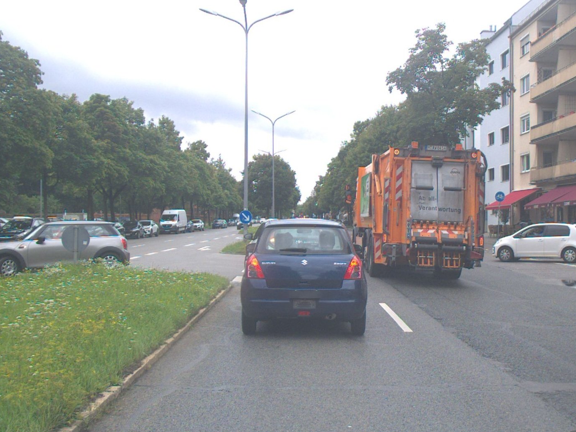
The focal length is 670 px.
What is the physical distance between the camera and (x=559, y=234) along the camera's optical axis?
985 inches

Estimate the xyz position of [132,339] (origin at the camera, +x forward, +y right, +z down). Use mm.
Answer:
(6846, -1552, 1182)

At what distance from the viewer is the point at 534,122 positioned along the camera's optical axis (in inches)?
1829

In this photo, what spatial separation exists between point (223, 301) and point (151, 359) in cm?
555

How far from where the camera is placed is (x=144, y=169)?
203 feet

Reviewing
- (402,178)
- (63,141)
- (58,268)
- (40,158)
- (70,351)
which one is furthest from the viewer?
(63,141)

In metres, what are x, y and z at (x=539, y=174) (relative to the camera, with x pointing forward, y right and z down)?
(44.36, 16.92, -2.66)

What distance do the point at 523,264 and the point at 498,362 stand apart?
705 inches

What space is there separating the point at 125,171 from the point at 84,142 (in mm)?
11324

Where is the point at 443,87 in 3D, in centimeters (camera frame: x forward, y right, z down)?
(3877, 909, -713)

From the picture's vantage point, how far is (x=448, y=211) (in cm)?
1542

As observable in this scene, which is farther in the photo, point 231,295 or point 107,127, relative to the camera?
point 107,127

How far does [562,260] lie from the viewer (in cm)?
2507

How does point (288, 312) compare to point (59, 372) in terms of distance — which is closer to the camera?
point (59, 372)

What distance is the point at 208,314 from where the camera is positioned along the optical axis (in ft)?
34.9

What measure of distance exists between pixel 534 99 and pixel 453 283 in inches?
1303

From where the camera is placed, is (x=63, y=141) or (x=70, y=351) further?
(x=63, y=141)

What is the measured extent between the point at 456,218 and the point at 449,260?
99 centimetres

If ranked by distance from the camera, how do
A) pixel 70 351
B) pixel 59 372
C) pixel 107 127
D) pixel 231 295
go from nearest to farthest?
pixel 59 372 → pixel 70 351 → pixel 231 295 → pixel 107 127

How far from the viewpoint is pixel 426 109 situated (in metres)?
37.5

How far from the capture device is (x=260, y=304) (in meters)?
8.61

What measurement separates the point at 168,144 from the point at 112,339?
7052 centimetres

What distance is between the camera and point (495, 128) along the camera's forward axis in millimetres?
54895
